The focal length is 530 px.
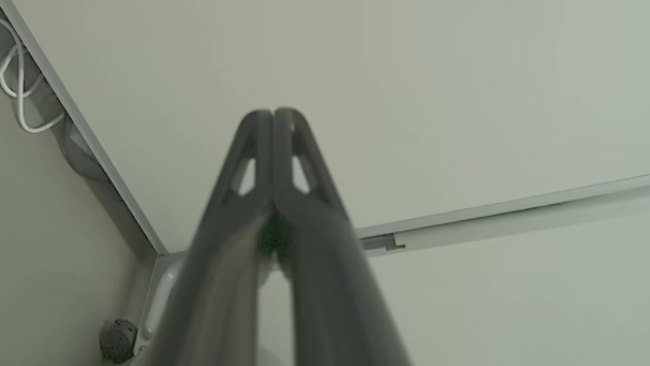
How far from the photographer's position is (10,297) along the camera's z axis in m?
0.705

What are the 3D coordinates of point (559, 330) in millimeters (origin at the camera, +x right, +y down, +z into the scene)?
(456, 281, 1115)

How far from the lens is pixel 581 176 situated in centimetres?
87.3

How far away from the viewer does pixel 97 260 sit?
90.5cm

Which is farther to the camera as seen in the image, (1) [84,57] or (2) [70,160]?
(2) [70,160]

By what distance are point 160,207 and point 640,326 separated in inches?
36.95

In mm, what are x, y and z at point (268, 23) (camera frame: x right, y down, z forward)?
(-75, -217, 691)

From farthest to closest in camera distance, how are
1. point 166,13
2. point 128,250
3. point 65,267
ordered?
point 128,250
point 65,267
point 166,13

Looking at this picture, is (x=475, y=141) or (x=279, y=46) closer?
(x=279, y=46)

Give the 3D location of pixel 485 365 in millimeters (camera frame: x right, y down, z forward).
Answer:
(334, 375, 1200)

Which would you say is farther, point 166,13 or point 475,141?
point 475,141

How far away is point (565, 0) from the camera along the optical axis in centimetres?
67.5

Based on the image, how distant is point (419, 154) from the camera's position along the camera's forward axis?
0.845m

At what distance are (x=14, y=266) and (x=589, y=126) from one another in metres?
0.853

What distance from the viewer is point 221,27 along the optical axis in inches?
27.31

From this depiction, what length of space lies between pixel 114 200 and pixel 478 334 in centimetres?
76.2

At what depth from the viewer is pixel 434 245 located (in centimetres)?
97.6

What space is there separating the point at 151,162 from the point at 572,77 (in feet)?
2.144

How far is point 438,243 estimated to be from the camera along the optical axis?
0.975 m

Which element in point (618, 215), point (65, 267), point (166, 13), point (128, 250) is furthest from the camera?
point (128, 250)

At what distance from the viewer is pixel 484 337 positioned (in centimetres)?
113.9

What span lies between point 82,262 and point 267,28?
0.497 m

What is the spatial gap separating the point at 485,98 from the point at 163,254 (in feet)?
2.095
